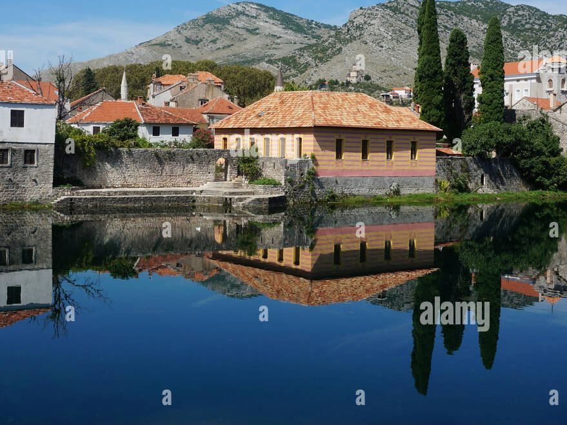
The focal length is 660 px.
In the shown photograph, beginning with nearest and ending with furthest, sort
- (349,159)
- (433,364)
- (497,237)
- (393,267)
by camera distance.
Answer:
(433,364), (393,267), (497,237), (349,159)

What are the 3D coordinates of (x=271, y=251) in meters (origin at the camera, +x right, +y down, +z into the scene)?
(-0.37, 1.18, 20.22)

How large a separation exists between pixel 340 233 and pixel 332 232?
0.39 m

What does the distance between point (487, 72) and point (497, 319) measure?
3798cm

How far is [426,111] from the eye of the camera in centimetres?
4687

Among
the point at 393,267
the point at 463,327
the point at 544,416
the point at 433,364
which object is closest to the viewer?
the point at 544,416

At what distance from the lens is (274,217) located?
29.7 m

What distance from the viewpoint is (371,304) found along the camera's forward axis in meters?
14.1

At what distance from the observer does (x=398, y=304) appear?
14027 millimetres

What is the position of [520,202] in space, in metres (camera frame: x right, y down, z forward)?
(14.94, -0.63, 42.44)

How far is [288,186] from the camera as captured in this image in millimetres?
34934

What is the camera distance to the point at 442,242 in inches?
913

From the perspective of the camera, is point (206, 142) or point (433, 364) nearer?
point (433, 364)

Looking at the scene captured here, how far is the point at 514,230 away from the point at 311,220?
8283 mm

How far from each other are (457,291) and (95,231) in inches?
538

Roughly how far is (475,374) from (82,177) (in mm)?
27517

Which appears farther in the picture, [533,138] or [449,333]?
[533,138]

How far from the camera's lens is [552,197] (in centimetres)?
4574

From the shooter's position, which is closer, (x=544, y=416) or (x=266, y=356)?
(x=544, y=416)

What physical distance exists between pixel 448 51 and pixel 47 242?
36705mm

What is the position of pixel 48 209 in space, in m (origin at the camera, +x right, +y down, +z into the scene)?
(-10.73, -0.12, 30.02)

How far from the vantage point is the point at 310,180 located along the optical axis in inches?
1409

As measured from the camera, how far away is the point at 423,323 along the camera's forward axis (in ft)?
41.1
